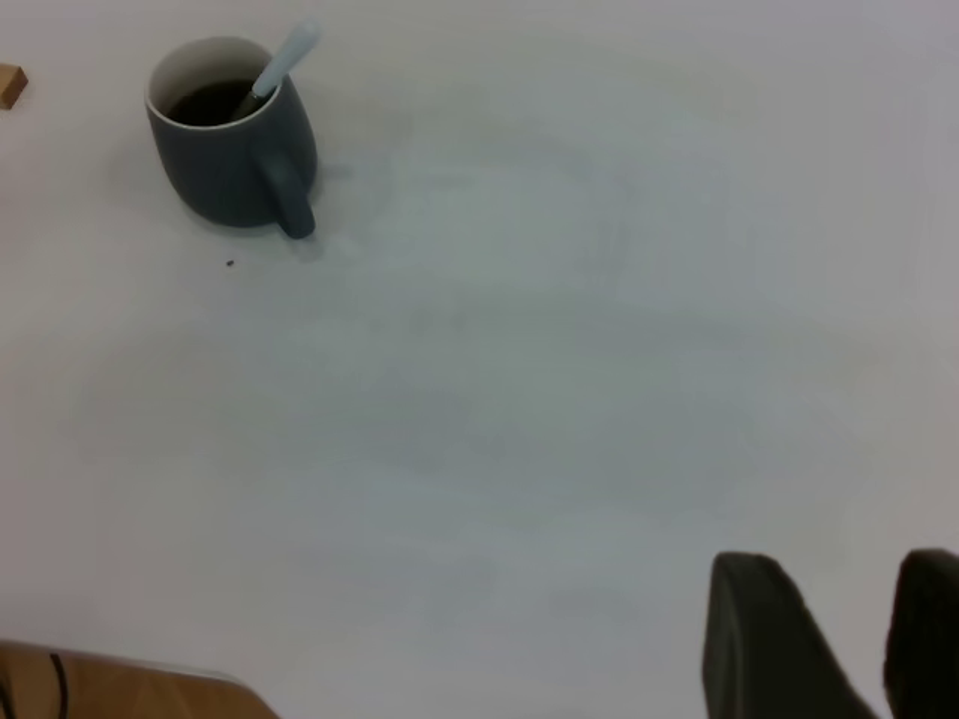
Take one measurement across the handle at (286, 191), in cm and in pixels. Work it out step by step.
Real size ≈ 6.1 cm
Edges: (268, 145), (304, 237)
Apparent size = √((304 − 268)² + (237 − 145)²) = 99 px
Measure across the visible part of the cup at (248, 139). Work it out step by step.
Real size ≈ 9.2 cm
Edges: (163, 161), (309, 124)
Apparent size = √((309 − 163)² + (161 − 124)²) = 151 px
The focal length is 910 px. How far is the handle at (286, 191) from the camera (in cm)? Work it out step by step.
Distance = focal length × real size ÷ apparent size = 910 × 6.1 ÷ 99 = 56.1 cm
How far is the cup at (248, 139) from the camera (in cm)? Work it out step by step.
Distance = focal length × real size ÷ apparent size = 910 × 9.2 ÷ 151 = 55.4 cm
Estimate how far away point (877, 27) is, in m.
0.698
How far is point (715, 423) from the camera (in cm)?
52.7
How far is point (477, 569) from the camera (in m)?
0.481
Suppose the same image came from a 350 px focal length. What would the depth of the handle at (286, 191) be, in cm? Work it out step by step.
Distance = focal length × real size ÷ apparent size = 350 × 6.1 ÷ 99 = 21.6 cm
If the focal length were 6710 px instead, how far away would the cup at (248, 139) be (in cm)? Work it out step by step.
Distance = focal length × real size ÷ apparent size = 6710 × 9.2 ÷ 151 = 408.8 cm
